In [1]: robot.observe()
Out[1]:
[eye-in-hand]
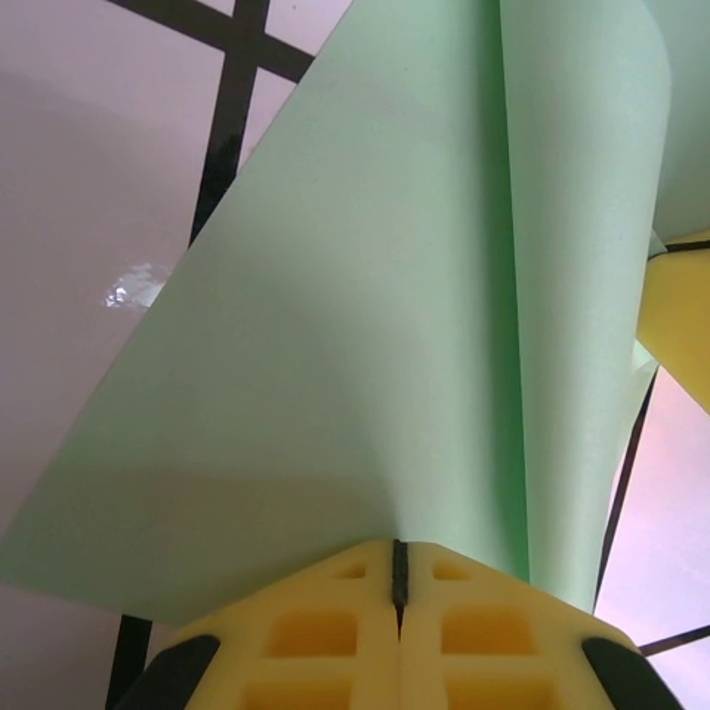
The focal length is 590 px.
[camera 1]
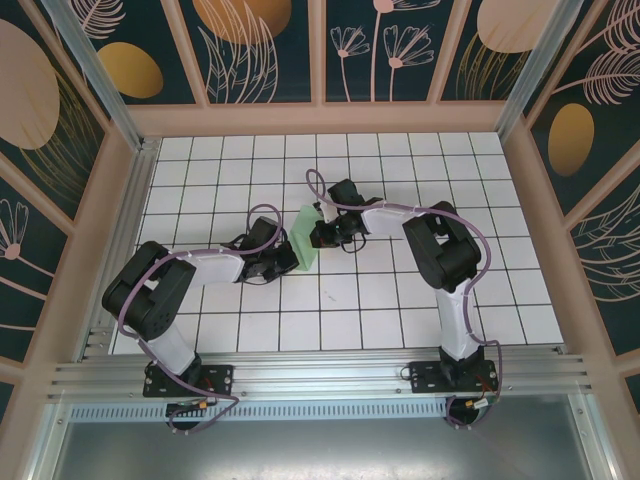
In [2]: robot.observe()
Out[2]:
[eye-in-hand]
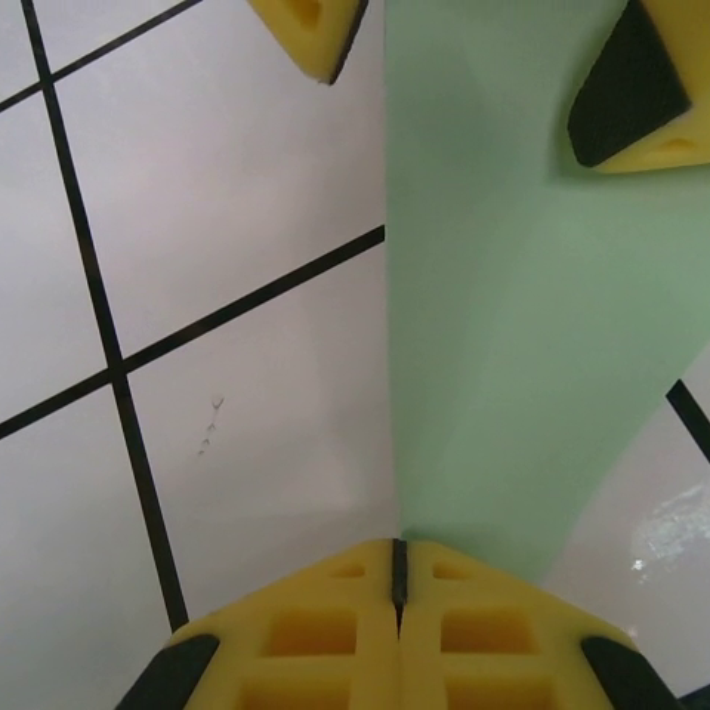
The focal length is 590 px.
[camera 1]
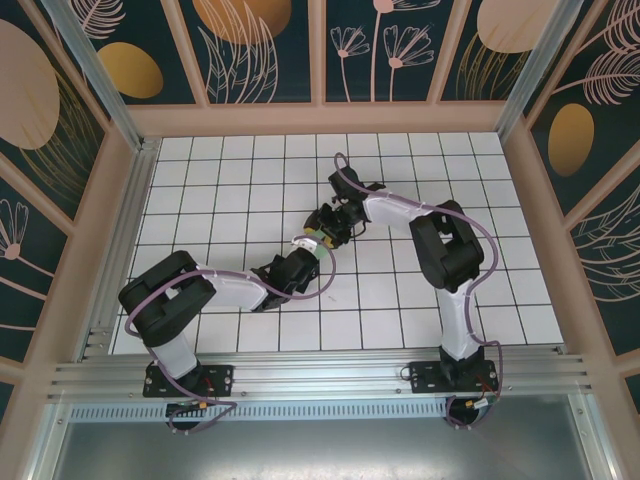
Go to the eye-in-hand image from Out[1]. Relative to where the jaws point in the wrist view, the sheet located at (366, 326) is 39 millimeters up.
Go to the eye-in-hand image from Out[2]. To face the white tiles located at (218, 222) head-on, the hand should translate 43 millimeters to the left and 40 millimeters up.
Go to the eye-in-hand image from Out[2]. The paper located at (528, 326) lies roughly 49 millimeters from the fingertips.
